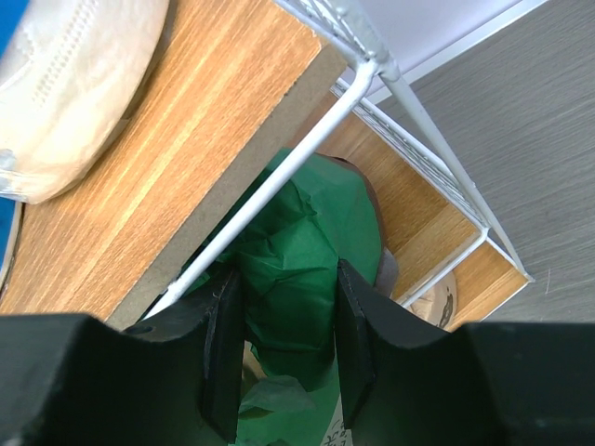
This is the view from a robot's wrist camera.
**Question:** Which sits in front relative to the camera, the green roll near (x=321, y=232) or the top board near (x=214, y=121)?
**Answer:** the top board

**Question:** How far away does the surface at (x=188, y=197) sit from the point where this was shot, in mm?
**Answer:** roughly 81 mm

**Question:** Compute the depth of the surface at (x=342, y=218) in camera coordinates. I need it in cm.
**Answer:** roughly 14.1 cm

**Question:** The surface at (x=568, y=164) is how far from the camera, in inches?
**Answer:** roughly 15.3 in

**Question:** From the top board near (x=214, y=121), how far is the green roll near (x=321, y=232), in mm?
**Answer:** roughly 56 mm

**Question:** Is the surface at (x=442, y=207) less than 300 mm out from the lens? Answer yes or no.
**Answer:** yes

